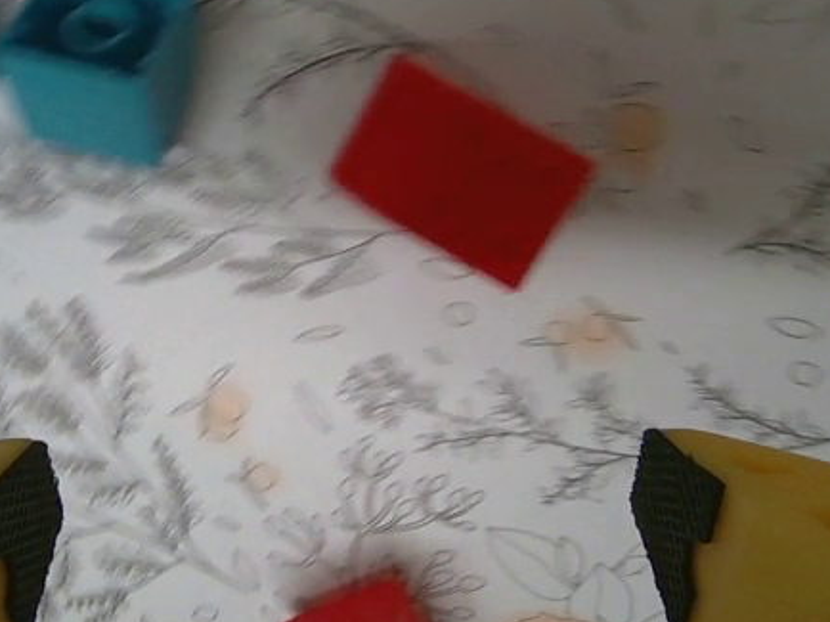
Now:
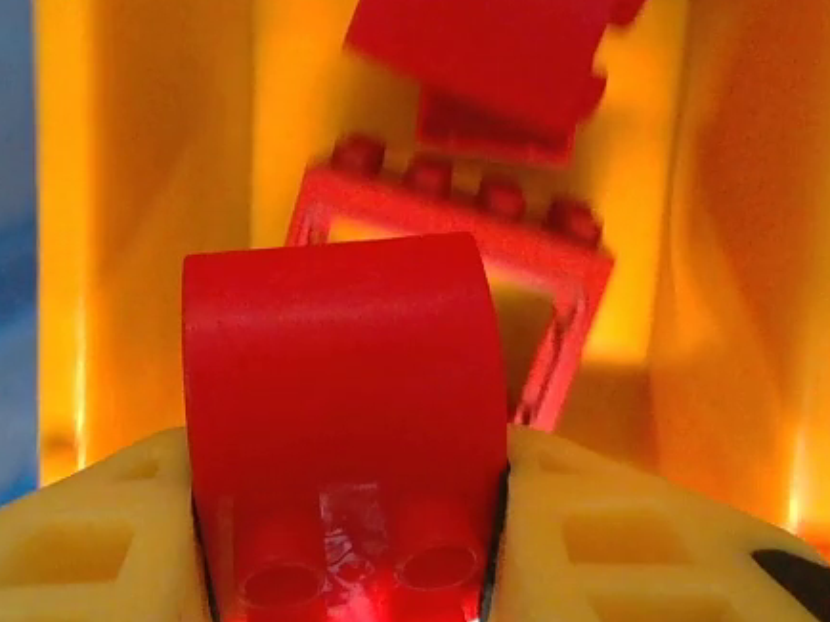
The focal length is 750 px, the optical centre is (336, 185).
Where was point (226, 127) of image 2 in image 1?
out of view
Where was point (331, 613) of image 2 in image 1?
out of view
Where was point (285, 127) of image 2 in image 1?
out of view
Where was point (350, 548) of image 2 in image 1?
out of view
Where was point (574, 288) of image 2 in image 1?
out of view
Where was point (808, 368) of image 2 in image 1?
out of view
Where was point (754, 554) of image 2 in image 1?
on the gripper
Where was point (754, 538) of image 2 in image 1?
on the gripper
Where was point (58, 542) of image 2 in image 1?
on the gripper
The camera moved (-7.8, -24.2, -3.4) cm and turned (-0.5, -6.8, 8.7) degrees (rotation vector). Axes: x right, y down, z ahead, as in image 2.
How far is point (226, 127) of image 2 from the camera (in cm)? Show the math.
In image 1: out of view, so can't triangulate
Estimated depth ≈ 16.5 cm
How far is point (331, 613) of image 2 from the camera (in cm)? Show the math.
In image 1: out of view, so can't triangulate
Estimated depth ≈ 7.5 cm
